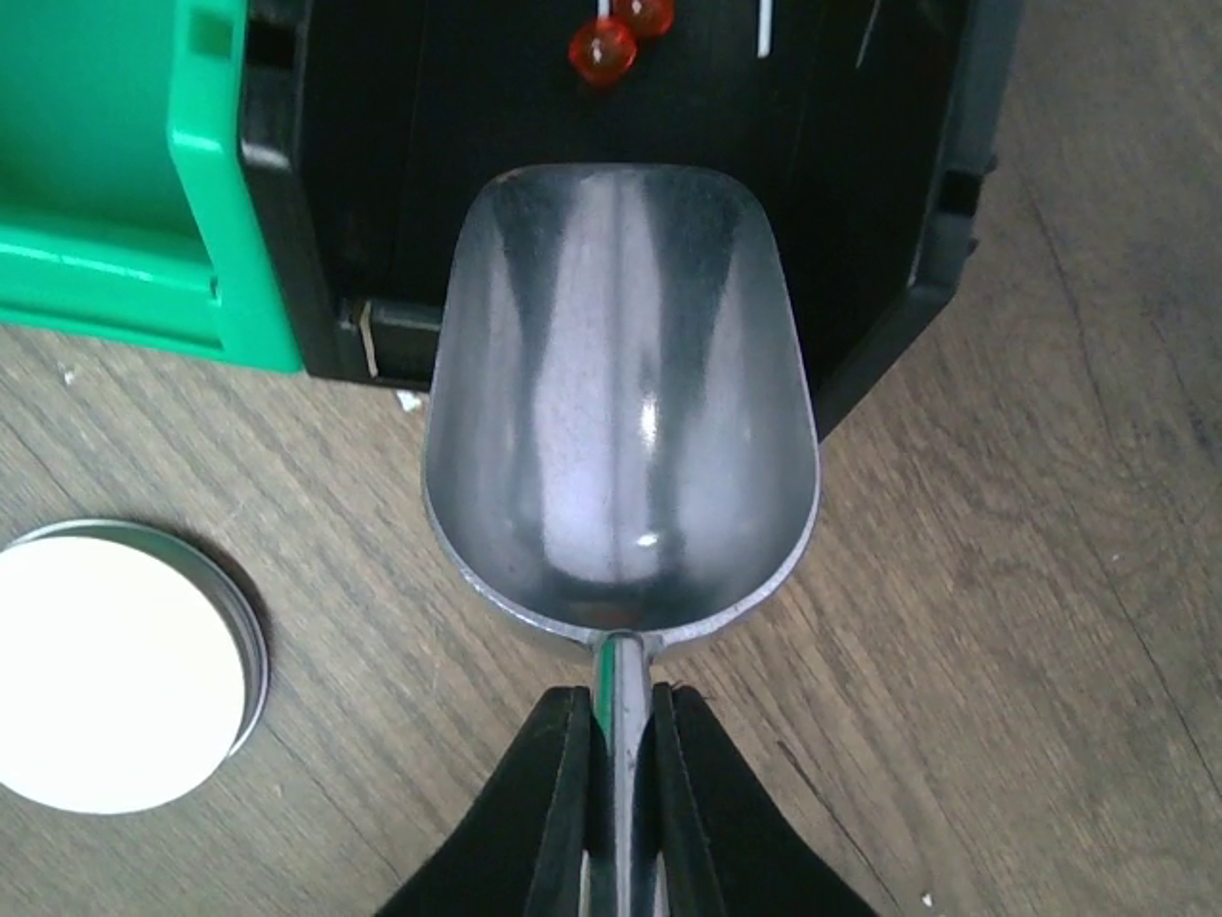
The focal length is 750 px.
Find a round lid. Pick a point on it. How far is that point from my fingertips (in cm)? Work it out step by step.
Where the fingertips would meet: at (619, 727), depth ≈ 9.5 cm
Round lid: at (115, 669), depth ≈ 20.1 cm
Ahead = object depth - fingertip depth = 20.1 - 9.5 = 10.6 cm
Right of the fingertips ≈ -13.6 cm
Down from the fingertips ≈ 2.3 cm
Distance = √(ahead² + right² + down²) = √(10.6² + (-13.6)² + 2.3²) = 17.4 cm
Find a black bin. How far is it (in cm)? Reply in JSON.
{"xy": [900, 191], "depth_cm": 13.5}
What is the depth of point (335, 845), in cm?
23.0
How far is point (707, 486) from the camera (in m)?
0.114
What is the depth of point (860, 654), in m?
0.227
